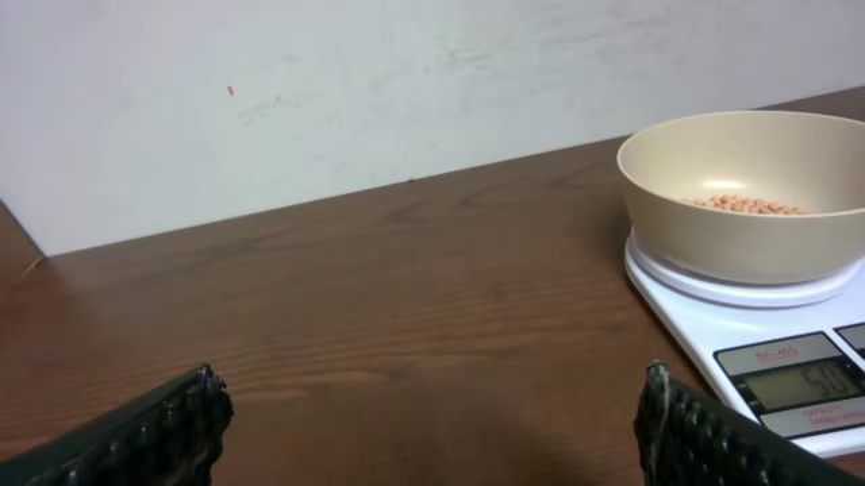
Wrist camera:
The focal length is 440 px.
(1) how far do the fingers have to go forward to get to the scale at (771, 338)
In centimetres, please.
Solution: Approx. 13.7 cm.
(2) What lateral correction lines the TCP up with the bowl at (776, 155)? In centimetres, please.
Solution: Roughly 26.3 cm right.
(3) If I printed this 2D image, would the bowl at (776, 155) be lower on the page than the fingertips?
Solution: No.
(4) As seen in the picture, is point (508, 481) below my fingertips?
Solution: Yes.
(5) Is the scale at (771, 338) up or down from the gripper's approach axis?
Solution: Move down.
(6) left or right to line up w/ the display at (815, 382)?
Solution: Going by the photo, right.
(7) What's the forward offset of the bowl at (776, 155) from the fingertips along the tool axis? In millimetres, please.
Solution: Close to 262 mm.
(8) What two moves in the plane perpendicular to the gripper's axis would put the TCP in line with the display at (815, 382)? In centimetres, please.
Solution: Shift 20.6 cm right and 9.9 cm down.
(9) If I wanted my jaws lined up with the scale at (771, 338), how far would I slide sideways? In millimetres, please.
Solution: 200 mm right, roughly.
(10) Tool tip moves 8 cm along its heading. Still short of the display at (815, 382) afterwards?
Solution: Yes
